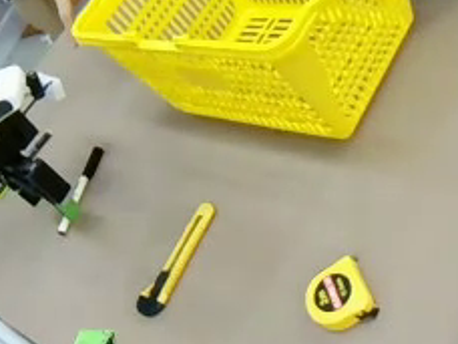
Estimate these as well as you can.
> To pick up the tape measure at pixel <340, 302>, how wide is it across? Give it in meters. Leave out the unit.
0.058
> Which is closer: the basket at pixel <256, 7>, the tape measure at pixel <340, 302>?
tape measure
